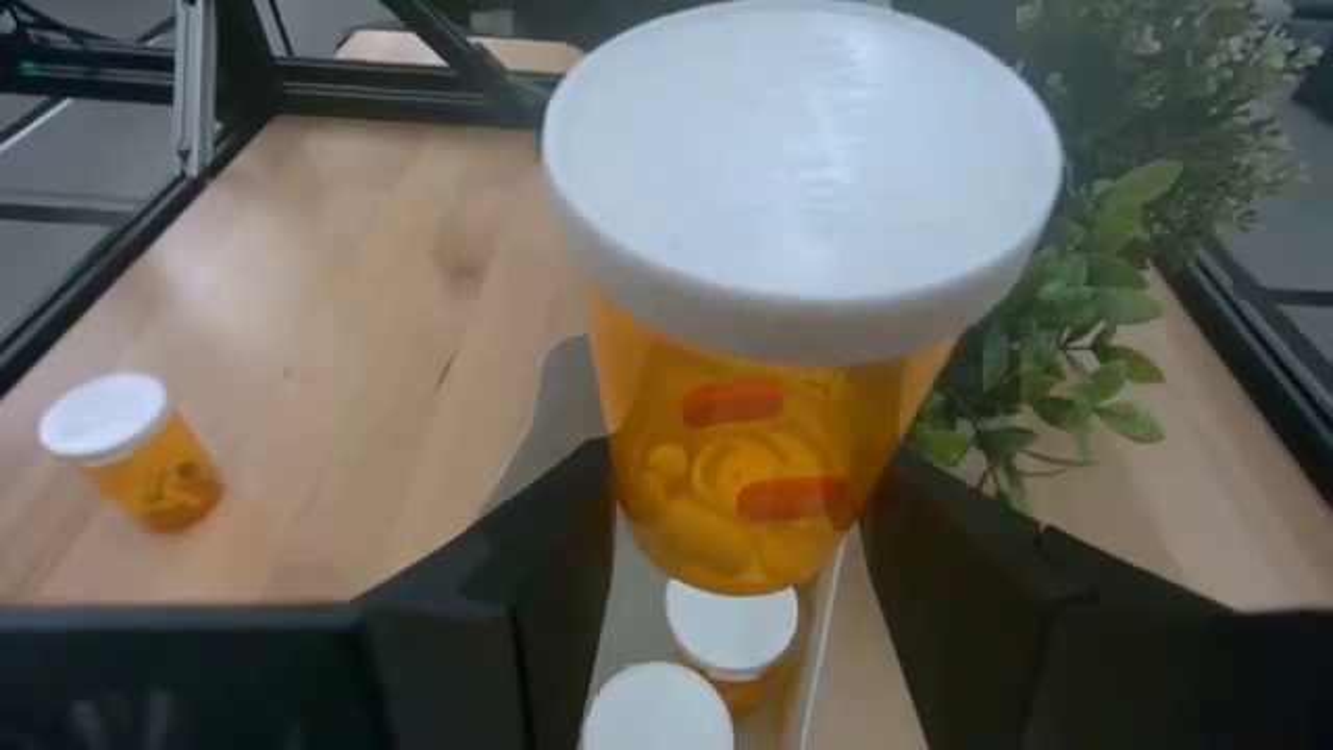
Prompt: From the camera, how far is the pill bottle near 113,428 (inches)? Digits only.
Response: 11.0

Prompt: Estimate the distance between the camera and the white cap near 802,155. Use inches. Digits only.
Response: 2.4

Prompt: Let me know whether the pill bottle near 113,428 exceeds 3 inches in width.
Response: no

